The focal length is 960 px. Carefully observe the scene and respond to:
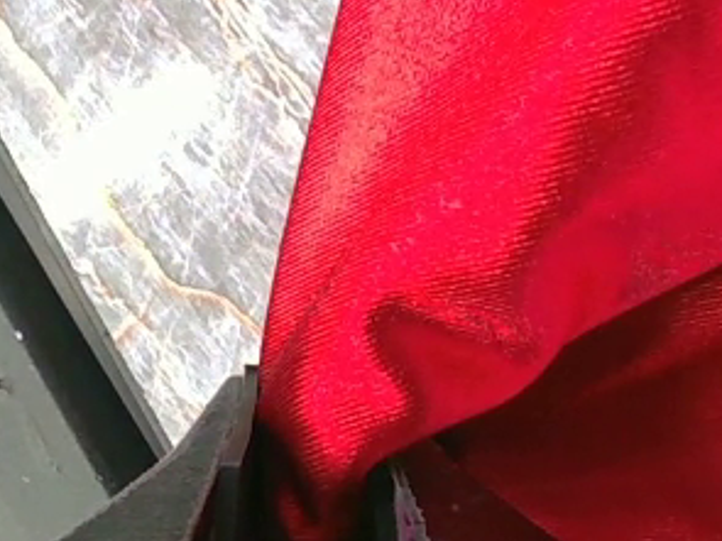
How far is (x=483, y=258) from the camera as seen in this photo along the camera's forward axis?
0.103 m

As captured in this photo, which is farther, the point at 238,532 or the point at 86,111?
the point at 86,111

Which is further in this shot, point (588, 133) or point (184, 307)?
point (184, 307)

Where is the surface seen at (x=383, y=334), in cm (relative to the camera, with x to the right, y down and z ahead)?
(0.2, 0.7, 10.8)

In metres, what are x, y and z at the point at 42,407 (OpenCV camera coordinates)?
(-0.067, 0.029, 0.198)

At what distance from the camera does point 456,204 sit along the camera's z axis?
0.343 feet

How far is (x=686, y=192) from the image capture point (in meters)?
0.106

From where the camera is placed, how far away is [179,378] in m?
0.176

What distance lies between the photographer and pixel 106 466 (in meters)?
0.197

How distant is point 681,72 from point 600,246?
0.021m

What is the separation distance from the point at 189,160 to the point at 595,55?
0.265ft

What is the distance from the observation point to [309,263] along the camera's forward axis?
0.115 metres

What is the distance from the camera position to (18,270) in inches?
7.61

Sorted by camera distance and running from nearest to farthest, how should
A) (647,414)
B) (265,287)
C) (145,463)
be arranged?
(647,414) → (265,287) → (145,463)

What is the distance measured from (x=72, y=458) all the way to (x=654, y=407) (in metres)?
0.125

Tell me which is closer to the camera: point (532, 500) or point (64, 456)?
point (532, 500)

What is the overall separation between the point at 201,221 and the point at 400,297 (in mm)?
64

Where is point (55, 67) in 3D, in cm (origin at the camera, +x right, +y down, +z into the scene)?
(-5.4, -3.6, 16.7)

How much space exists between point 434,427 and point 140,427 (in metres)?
0.098

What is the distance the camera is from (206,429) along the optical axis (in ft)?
0.391

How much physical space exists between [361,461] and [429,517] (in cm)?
2.0

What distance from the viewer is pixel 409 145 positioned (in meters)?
0.109

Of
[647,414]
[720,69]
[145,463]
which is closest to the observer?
[720,69]
